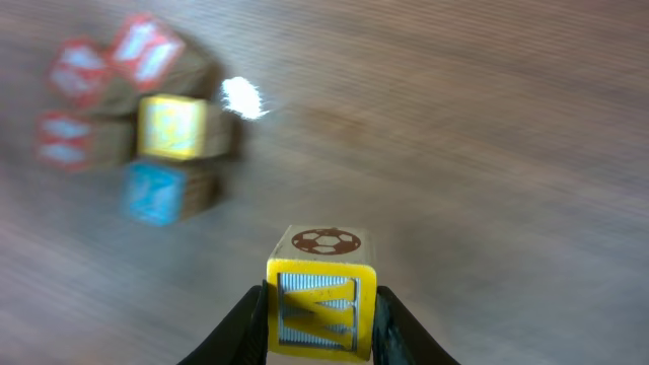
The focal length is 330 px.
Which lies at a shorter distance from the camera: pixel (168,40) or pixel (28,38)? Pixel (168,40)
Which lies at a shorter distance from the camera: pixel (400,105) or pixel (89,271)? Pixel (400,105)
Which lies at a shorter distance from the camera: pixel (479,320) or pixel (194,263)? Pixel (479,320)
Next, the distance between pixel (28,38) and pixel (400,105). 243 millimetres
